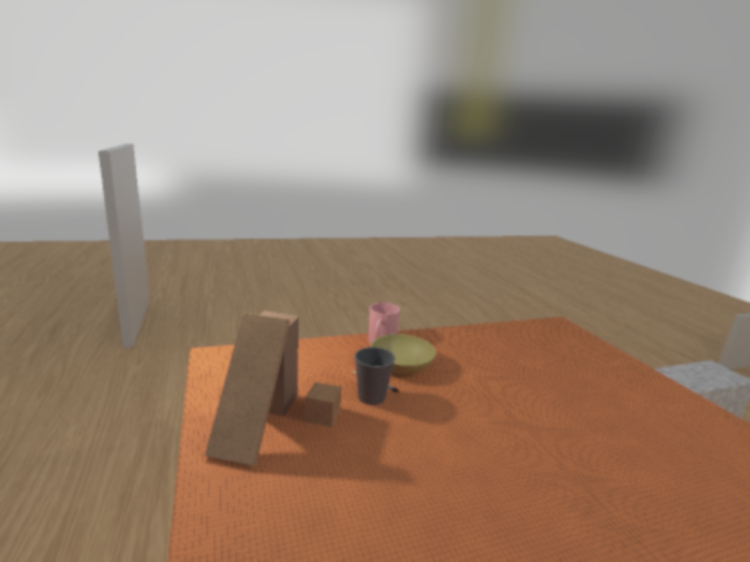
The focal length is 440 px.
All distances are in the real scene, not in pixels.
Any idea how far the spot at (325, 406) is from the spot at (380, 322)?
13in

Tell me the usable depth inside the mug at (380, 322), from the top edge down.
4in

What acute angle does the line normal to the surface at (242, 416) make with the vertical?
54°

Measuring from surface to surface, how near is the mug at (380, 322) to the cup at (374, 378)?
6in

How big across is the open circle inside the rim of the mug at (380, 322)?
3in

